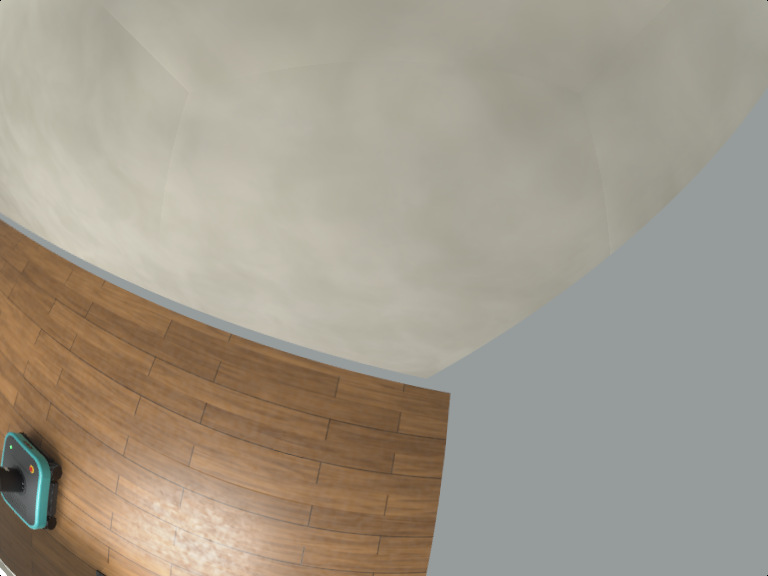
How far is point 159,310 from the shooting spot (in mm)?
1557

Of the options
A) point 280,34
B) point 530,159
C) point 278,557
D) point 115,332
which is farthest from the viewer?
point 115,332

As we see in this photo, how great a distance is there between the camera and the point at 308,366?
68.58 inches

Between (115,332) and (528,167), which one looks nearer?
(528,167)

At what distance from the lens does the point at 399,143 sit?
0.613 meters

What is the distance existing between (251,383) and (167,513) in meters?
1.037

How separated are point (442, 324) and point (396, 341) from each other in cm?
31.8

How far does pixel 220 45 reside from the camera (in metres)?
0.414

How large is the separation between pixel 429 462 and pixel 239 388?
50.77 inches

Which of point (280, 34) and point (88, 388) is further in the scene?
point (88, 388)

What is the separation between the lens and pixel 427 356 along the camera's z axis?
1603mm

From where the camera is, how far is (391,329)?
4.549ft

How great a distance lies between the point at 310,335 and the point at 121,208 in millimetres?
1239

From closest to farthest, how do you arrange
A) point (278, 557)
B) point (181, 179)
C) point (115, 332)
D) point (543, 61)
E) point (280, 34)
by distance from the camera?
point (543, 61) < point (280, 34) < point (181, 179) < point (278, 557) < point (115, 332)

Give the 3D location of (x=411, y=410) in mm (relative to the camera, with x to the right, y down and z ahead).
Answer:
(182, 812, 1794)

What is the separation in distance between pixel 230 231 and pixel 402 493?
5.639 ft

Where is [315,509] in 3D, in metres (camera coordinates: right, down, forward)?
(-0.394, 1.274, 1.290)

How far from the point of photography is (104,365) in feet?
3.999

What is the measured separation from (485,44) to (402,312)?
1029 mm

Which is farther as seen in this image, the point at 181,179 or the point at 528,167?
the point at 181,179

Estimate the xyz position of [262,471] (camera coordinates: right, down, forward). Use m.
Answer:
(-0.694, 1.048, 1.318)

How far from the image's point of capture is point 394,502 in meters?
1.435

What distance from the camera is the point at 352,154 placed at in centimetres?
65.5
